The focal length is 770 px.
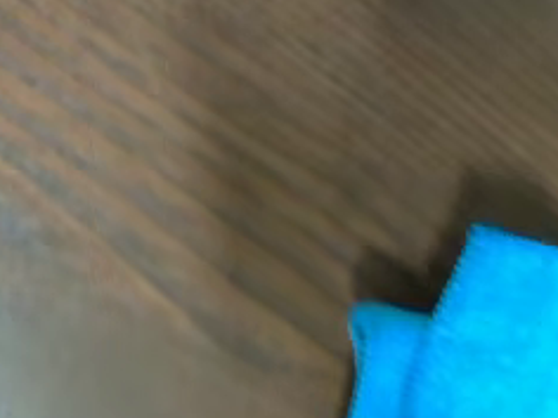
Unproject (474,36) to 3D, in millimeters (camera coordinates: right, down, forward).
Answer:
(76, -67, 298)

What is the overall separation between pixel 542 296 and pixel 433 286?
4.7 centimetres

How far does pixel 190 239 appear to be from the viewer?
266 millimetres

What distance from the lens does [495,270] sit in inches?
9.81

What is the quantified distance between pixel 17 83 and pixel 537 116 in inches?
7.43

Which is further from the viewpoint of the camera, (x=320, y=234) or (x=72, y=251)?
(x=320, y=234)

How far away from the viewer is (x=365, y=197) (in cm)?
28.2

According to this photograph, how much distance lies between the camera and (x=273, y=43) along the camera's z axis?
0.28m

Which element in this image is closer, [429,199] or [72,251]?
[72,251]

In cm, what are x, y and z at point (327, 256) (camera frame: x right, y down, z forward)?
(1.8, 1.7, 27.7)

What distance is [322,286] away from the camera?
0.904 ft

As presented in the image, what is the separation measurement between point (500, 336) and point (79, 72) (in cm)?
16.1

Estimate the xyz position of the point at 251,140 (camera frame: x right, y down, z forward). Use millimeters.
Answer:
(-8, -23, 273)

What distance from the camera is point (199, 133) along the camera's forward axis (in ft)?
0.88

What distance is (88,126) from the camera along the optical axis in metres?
0.26

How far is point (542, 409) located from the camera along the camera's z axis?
254mm

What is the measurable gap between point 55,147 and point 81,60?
29mm

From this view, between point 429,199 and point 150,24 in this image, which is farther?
point 429,199

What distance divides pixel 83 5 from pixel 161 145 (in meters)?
0.05

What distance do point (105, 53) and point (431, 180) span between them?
0.398 feet

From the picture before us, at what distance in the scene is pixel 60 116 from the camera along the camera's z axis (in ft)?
0.85
